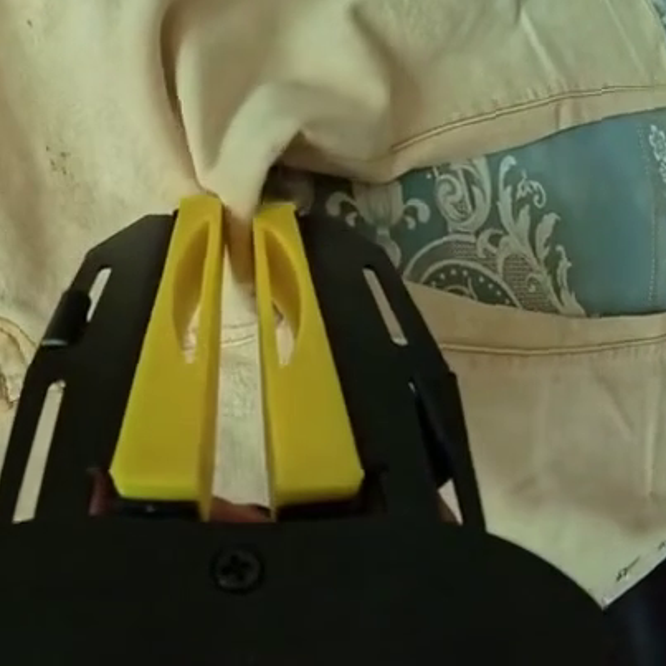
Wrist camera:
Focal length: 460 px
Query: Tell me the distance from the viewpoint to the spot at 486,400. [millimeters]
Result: 261
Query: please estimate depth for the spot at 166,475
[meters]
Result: 0.066
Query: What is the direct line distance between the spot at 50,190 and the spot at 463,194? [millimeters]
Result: 217
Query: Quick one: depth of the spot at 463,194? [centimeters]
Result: 25.4
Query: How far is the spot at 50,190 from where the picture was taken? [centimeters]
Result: 17.3
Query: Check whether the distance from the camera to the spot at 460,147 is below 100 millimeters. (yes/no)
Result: No.
